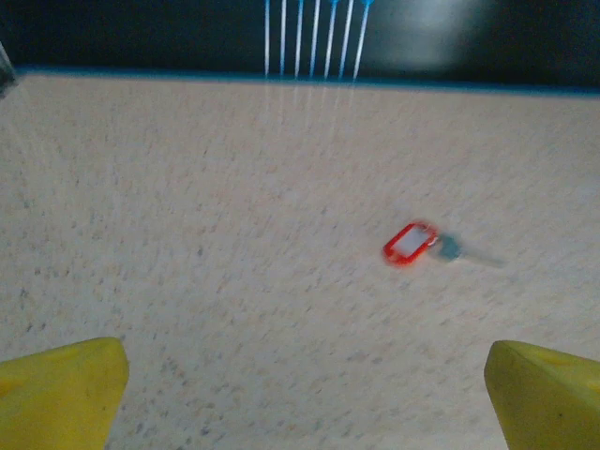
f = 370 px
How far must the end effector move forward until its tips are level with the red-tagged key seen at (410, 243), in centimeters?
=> Something like 15.8 cm.
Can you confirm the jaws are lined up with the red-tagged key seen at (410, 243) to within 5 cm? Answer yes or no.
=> No.
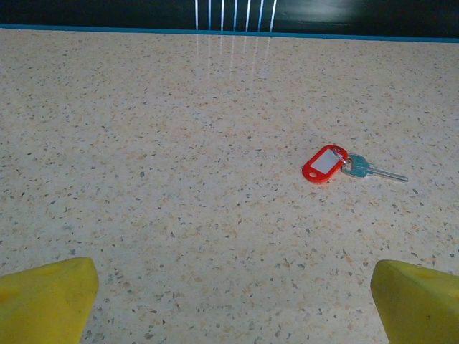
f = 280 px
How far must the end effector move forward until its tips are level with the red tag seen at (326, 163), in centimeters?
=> Something like 13.9 cm.
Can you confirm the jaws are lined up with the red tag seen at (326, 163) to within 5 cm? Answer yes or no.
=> No.
